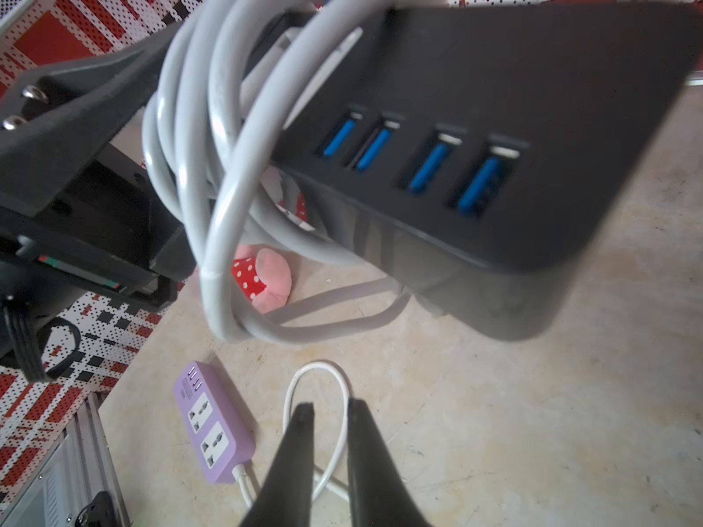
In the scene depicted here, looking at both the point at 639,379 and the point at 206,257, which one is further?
the point at 639,379

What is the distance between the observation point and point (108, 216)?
0.119 m

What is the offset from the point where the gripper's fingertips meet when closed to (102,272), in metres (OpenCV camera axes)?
(-0.102, -0.046, 0.025)

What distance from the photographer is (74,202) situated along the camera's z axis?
0.355 feet

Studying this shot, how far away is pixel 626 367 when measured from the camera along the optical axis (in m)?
0.245

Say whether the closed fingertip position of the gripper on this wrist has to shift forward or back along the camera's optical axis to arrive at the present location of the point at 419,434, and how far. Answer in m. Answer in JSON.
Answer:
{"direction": "forward", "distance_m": 0.185}

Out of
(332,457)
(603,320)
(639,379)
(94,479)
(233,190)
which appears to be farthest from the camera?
(94,479)

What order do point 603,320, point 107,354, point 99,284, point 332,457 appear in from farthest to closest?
point 107,354
point 332,457
point 603,320
point 99,284

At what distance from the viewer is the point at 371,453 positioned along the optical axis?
0.072 metres

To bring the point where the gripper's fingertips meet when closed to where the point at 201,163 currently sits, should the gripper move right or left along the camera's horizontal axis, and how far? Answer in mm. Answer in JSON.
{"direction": "left", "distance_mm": 28}

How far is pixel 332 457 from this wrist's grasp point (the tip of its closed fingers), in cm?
24.0

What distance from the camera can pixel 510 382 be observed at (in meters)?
0.271

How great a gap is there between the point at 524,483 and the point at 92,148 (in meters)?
0.324

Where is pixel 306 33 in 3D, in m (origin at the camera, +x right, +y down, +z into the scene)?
(-0.010, -0.044, 0.059)

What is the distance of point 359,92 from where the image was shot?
63mm

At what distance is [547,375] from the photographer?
0.263 meters

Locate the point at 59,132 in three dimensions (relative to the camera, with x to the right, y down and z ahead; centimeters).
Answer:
(-9.3, -3.9, 8.6)

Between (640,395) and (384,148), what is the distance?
0.293m

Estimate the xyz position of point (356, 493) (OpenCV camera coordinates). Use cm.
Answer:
(0.1, 4.8, 6.6)

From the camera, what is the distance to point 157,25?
0.480 meters

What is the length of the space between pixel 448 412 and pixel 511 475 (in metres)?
0.058

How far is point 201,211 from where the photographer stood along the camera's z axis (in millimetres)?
70

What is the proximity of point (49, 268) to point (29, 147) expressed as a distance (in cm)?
5.3

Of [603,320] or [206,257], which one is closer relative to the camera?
[206,257]

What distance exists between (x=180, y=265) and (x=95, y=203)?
0.041m

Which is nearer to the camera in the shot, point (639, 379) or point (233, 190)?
point (233, 190)

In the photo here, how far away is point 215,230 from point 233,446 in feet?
1.111
